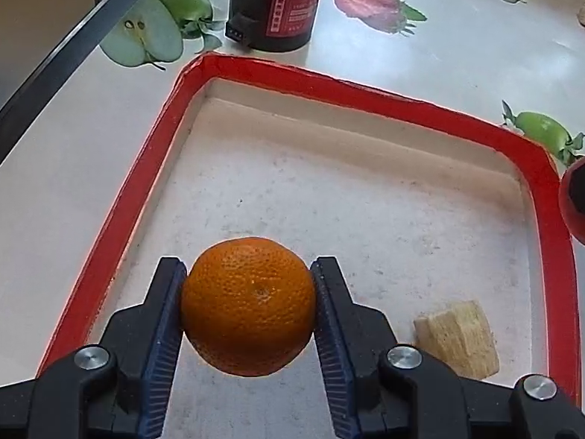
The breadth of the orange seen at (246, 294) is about 1.2 in.
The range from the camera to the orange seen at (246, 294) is 3.9 in.
